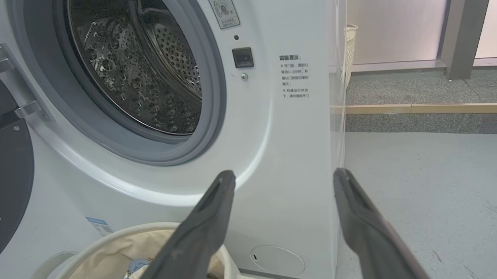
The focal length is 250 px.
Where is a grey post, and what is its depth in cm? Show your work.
Position in the image: (463, 15)
Edge pixels: (445, 14), (484, 21)
Apparent size = √((484 - 445)² + (21 - 14)²) = 40 px
Actual size ≈ 15.8 cm
Distance from the camera = focal length × actual size / apparent size = 250 × 15.8 / 40 = 98.8 cm
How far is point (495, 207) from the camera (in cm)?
64.5
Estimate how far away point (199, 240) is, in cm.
7.4
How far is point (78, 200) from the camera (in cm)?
56.0
